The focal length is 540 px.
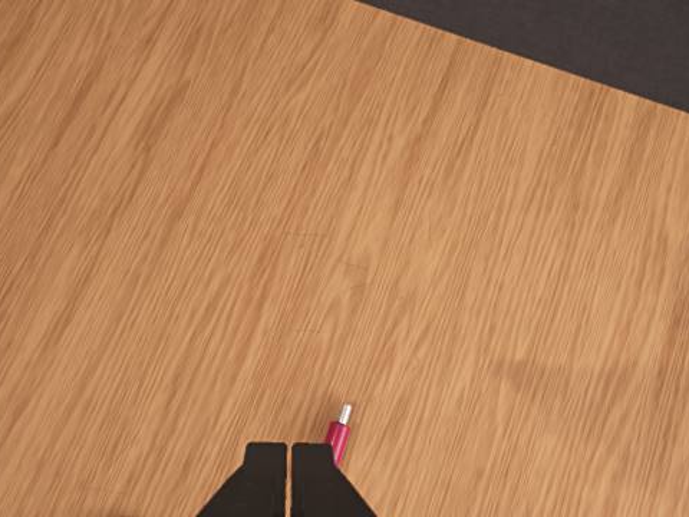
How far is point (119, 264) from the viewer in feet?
0.977

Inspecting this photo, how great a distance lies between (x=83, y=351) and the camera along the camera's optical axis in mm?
286

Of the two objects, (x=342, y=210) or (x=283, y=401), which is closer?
(x=283, y=401)

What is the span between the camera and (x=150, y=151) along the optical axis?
0.315m

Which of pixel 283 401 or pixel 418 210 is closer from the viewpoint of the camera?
pixel 283 401

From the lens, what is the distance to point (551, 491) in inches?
11.09

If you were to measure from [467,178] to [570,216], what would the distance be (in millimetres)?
62

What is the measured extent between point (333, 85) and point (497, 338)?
17.7 cm

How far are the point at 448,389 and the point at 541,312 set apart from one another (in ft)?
0.221

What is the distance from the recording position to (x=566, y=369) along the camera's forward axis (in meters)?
0.296

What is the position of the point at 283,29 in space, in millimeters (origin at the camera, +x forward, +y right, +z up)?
(338, -39, 145)

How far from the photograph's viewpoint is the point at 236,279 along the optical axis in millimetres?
299

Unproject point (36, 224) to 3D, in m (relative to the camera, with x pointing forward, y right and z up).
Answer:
(0.301, -0.180, 0.020)

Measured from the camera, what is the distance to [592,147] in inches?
12.90

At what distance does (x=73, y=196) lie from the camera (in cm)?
30.6

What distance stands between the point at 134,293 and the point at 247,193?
8.6cm
